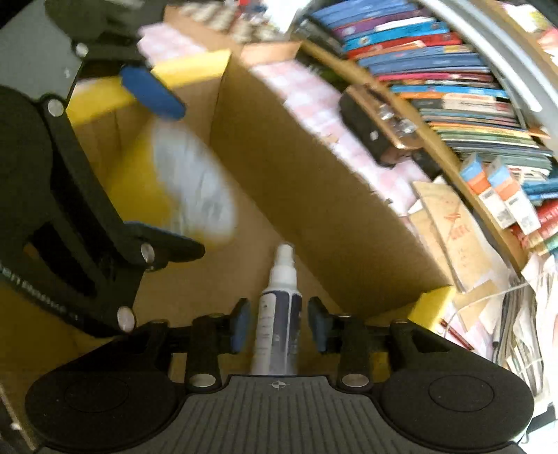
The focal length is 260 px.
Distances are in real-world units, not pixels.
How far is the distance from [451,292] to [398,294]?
42mm

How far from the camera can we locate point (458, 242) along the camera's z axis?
331mm

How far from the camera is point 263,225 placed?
9.55 inches

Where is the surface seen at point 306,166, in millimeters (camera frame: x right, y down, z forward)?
(18, -51, 172)

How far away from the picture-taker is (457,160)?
39.9 cm

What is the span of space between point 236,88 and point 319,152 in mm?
90

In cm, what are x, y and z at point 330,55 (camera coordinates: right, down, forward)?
(9.7, -36.1, 40.8)

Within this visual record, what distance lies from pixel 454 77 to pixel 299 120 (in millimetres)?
402

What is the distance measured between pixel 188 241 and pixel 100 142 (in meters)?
0.124

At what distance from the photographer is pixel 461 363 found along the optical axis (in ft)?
0.171

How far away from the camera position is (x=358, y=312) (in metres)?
0.209

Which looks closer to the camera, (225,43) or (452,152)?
(225,43)

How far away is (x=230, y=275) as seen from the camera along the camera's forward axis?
214 mm

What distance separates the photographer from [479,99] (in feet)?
1.017

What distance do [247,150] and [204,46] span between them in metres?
0.327

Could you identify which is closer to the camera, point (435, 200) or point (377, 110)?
point (377, 110)

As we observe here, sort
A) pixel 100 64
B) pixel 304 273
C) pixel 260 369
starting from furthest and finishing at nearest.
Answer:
pixel 304 273
pixel 260 369
pixel 100 64

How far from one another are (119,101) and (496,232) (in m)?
0.566

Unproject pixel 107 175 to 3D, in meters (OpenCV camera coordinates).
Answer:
(-0.148, -0.056, 0.182)

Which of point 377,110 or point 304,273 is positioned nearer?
point 304,273

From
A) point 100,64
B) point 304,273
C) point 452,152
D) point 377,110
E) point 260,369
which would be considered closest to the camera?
point 100,64

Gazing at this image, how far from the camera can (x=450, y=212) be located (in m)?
0.355

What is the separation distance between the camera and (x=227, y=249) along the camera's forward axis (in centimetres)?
22.3
